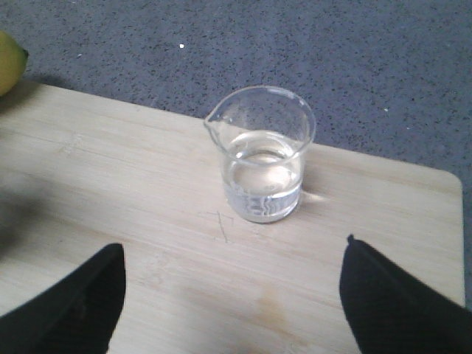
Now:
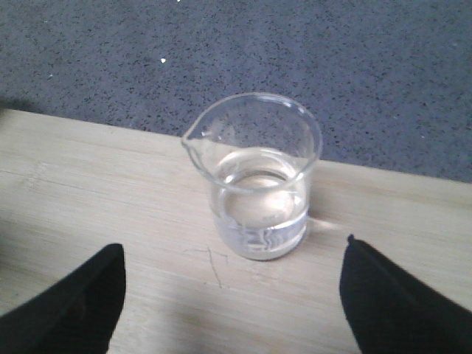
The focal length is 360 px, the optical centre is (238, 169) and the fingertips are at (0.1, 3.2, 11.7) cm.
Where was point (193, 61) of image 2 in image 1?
[209, 48]
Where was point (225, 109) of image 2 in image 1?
[239, 97]
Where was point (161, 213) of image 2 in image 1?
[180, 181]
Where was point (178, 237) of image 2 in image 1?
[193, 201]
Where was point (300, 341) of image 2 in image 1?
[287, 285]
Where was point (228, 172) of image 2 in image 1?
[238, 149]
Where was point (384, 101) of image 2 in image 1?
[378, 94]
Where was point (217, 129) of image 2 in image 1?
[231, 113]
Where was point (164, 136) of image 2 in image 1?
[183, 116]
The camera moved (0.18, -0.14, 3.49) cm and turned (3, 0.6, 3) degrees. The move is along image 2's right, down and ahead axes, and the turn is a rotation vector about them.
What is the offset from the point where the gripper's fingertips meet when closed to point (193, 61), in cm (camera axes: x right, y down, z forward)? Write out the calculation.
In image 1: (209, 48)
Lens distortion: small
With the camera's turn undone = (209, 48) rotated by (-3, -0.6, -3) degrees = (200, 70)
Parallax in y = 70 − 61 = 9 px, too small to triangulate
Depth by eye ≈ 29.9 cm
Right of the camera = (x − centre x) × depth ÷ focal length = (193 − 238) × 29.9 ÷ 360 = -3.7 cm
Down from the camera = (y − centre y) × depth ÷ focal length = (61 − 169) × 29.9 ÷ 360 = -9.0 cm
Offset = (right, down, depth) − fingertips = (-3.7, -9.0, 29.9) − (0.1, 3.2, 11.7) = (-3.8, -12.2, 18.2) cm
Would the fingertips close on that exact spot? no
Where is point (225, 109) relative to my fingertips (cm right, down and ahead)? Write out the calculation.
In image 1: (239, 97)
Lens distortion: small
With the camera's turn undone = (239, 97) rotated by (-3, -0.6, -3) degrees = (232, 117)
Parallax in y = 117 − 109 = 8 px, too small to triangulate
Depth by eye ≈ 14.5 cm
Right of the camera = (x − centre x) × depth ÷ focal length = (225 − 238) × 14.5 ÷ 360 = -0.5 cm
Down from the camera = (y − centre y) × depth ÷ focal length = (109 − 169) × 14.5 ÷ 360 = -2.4 cm
Offset = (right, down, depth) − fingertips = (-0.5, -2.4, 14.5) − (0.1, 3.2, 11.7) = (-0.6, -5.6, 2.8) cm
Would the fingertips close on that exact spot? no
